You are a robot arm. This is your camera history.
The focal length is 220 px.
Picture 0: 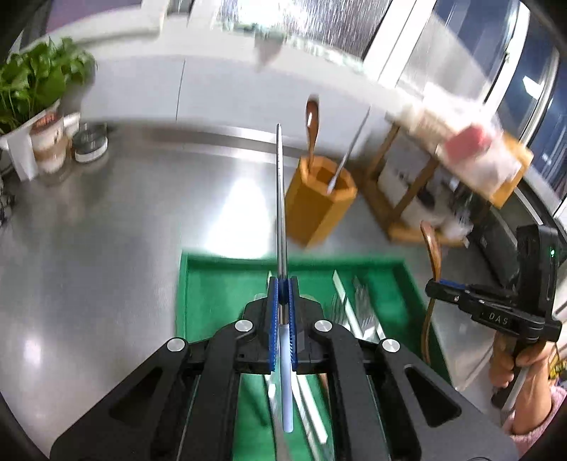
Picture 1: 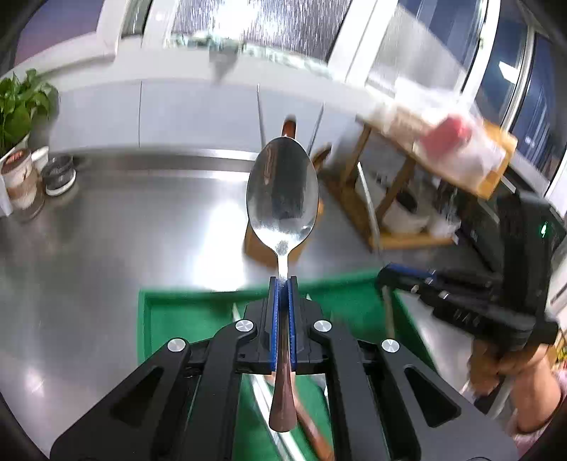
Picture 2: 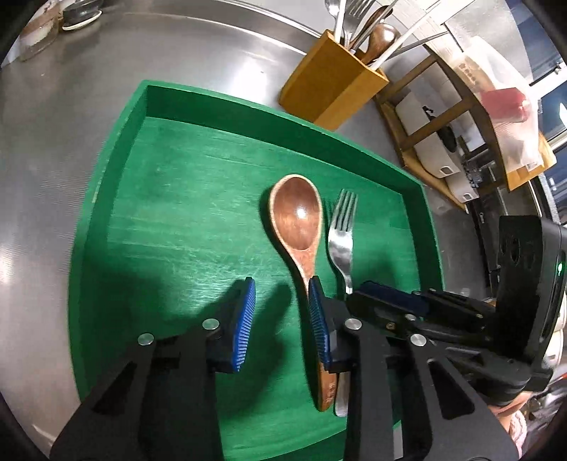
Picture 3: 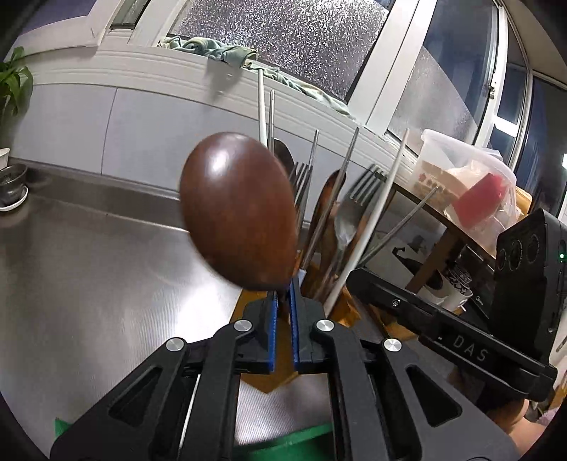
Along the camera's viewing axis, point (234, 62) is 21.4 cm out.
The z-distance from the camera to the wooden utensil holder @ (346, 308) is 15.5 cm.
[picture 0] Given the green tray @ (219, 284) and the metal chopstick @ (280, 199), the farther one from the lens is the green tray.
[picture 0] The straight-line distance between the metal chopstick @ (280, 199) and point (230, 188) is 24.1 cm.
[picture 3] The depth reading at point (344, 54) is 28.7 cm.
